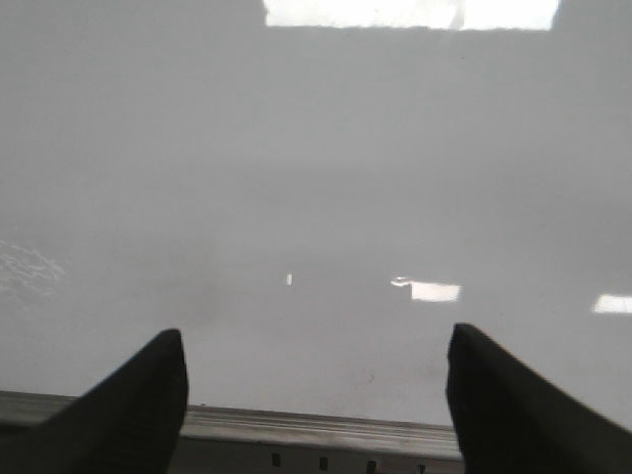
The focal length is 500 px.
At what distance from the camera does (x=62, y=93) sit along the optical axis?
0.315 metres

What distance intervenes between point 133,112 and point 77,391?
0.180 m

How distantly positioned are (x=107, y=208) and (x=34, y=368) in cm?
11.3

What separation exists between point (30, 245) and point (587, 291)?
345mm

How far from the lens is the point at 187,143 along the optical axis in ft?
1.022

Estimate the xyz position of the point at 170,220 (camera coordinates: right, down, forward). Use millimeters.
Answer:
(-91, -10, 315)

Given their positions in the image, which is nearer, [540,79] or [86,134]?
[540,79]

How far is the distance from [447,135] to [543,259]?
9.4cm

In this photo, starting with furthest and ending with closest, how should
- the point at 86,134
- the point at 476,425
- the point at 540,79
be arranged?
the point at 86,134, the point at 540,79, the point at 476,425

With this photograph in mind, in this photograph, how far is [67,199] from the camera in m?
0.320

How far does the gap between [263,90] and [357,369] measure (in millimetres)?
181

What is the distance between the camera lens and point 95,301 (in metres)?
0.322

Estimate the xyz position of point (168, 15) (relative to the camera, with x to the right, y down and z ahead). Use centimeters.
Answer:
(-9.0, -13.5, 30.6)

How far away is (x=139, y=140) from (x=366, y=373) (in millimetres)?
201

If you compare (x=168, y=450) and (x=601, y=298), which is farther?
(x=601, y=298)

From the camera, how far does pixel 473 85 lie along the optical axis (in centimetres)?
29.5

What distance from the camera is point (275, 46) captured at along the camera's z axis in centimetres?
30.3

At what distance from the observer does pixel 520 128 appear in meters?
0.296

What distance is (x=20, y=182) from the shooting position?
32.2cm

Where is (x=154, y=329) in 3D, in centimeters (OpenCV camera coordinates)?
(-10.2, 5.8, 32.0)

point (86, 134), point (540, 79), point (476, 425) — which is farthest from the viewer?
point (86, 134)

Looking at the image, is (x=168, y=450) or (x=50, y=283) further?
(x=50, y=283)

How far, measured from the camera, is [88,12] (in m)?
0.309
